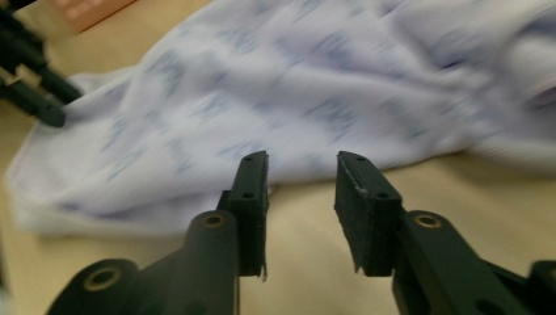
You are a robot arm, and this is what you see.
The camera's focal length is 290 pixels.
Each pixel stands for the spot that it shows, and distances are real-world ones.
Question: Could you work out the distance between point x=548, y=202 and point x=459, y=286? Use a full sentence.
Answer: The direct distance between point x=548, y=202 and point x=459, y=286 works out to 133mm.

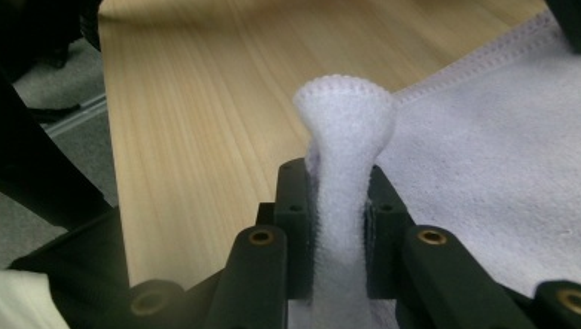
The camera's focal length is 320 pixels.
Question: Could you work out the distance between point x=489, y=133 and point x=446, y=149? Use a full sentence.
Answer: The direct distance between point x=489, y=133 and point x=446, y=149 works out to 17mm.

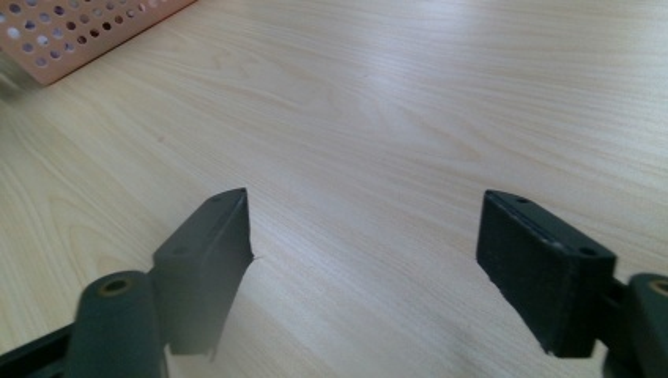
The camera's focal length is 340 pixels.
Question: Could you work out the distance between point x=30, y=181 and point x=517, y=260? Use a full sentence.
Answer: The direct distance between point x=30, y=181 and point x=517, y=260 works out to 324mm.

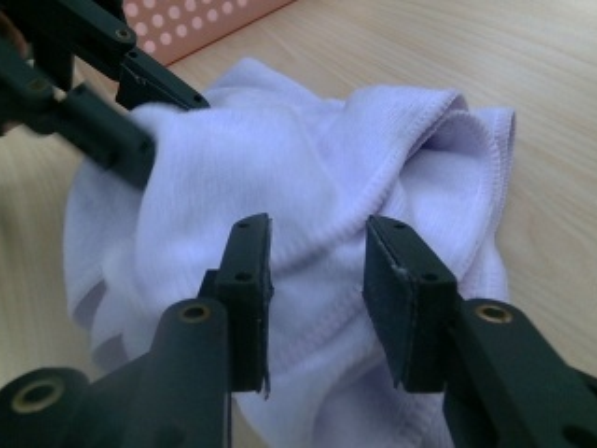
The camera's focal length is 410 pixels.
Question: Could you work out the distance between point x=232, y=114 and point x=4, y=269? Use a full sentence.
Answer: The direct distance between point x=232, y=114 and point x=4, y=269 works out to 190mm.

